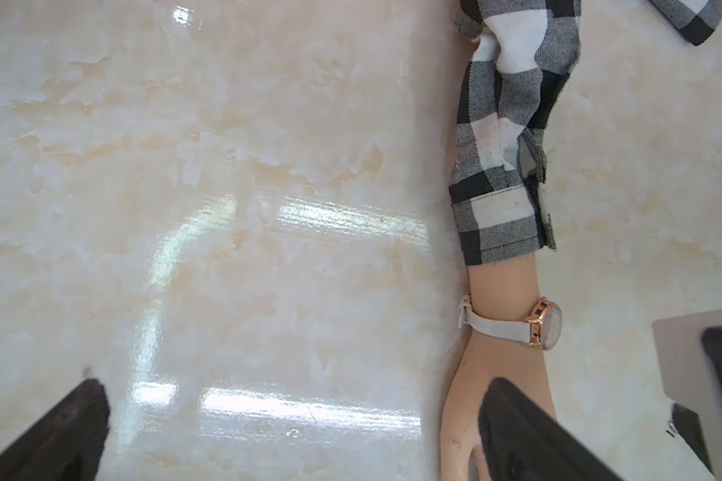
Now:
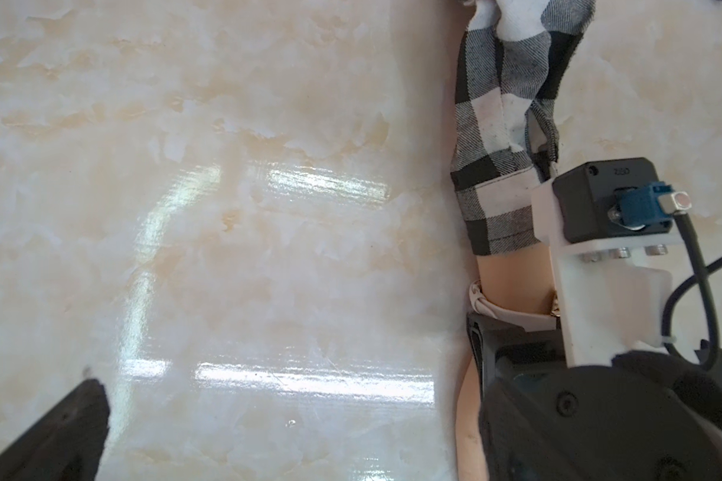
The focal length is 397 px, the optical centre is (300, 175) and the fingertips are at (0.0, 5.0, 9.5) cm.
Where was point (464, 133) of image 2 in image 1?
[464, 150]
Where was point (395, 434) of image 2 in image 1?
[392, 448]
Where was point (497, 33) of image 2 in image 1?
[497, 66]
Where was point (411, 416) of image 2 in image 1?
[407, 430]
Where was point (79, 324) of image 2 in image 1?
[102, 333]
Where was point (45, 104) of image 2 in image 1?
[81, 135]
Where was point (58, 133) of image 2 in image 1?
[91, 160]
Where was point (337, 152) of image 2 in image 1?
[336, 179]
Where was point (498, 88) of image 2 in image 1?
[495, 113]
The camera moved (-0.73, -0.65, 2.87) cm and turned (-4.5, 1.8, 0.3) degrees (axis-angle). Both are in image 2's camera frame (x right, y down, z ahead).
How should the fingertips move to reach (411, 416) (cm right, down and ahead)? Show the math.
In image 1: (407, 430)
Lens distortion: small, but non-square pixels can throw off triangulation
Depth ≈ 27.3 cm
Right of the camera ≈ 7.6 cm
Down from the camera ≈ 15.6 cm
Offset = (right, down, depth) - fingertips = (7.6, 15.6, 27.3) - (0.0, 5.0, 9.5) = (7.6, 10.6, 17.8) cm
Between the fingers? no
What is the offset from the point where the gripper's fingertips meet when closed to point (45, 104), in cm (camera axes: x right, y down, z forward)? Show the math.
In image 1: (81, 135)
Lens distortion: small
Corrected for the turn = (81, 135) rotated by (4.5, -1.8, -0.3) degrees = (62, 103)
Shift in x = 62 - 45 = 17 px
Pixels from centre = 62 - 300 = -238 px
Depth = (focal length × move right - pixels from centre × move ahead) / shift = (397 × (-0.73) - (-238) × 2.87) / 17 = (-289.81 - (-683.06)) / 17 = 393.25 / 17 = 23.1 cm
Right of the camera ≈ -14.9 cm
Down from the camera ≈ -3.8 cm
Offset = (right, down, depth) - fingertips = (-14.9, -3.8, 23.1) - (0.0, 5.0, 9.5) = (-14.9, -8.8, 13.6) cm
Between the fingers? no
